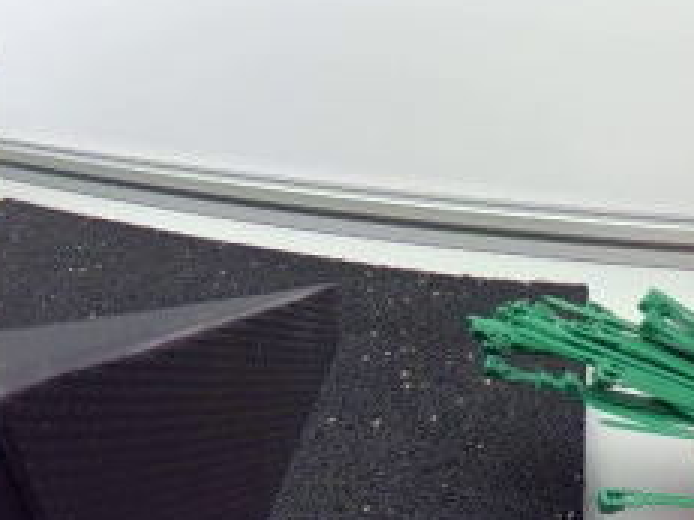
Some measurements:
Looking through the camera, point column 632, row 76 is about 0.553 m away.
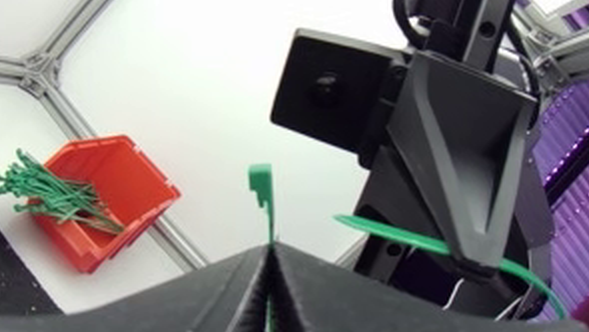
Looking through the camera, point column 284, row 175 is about 0.832 m away.
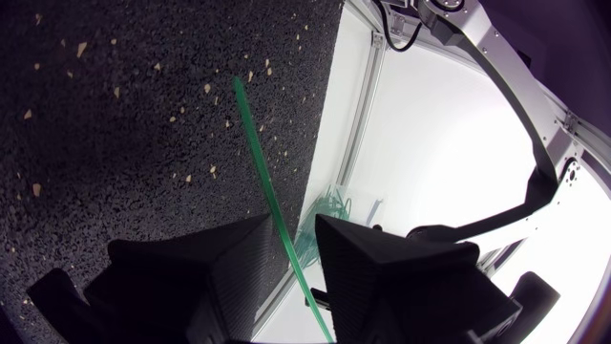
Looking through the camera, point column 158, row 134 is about 0.094 m away.
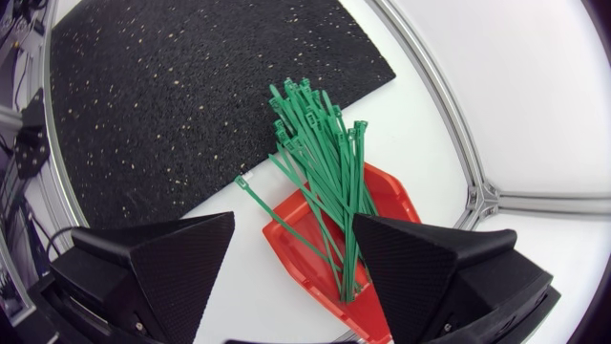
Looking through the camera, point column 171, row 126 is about 0.263 m away.
